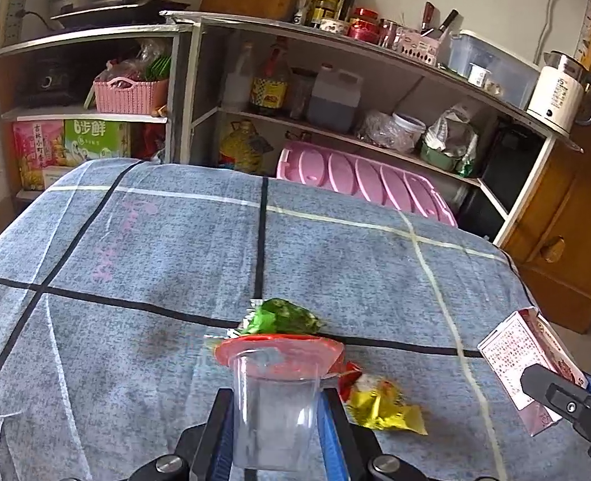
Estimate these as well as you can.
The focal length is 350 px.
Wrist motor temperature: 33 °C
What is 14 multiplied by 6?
84
What's the distance to the surface at (494, 250) from the camera position? Use inches. Format: JSON
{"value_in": 16.2}
Depth reading at the blue checked tablecloth located at (116, 309)? Use inches. Format: JSON
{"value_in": 8.1}
Ranking the surface at (56, 334) and the surface at (317, 155) by distance from the camera, which comes out farther? Format: JSON
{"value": "surface at (317, 155)"}
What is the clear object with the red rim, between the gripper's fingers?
It is a clear plastic cup or container.
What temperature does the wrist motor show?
The wrist motor shows 33 °C.
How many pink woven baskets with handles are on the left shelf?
One
Say how much deeper the table stand metal shelves located at (377, 144) sits than the yellow packet located at (382, 405). Use inches. Format: JSON
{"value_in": 38.5}
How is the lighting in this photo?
Fairly even indoor light, dimmer under the shelves
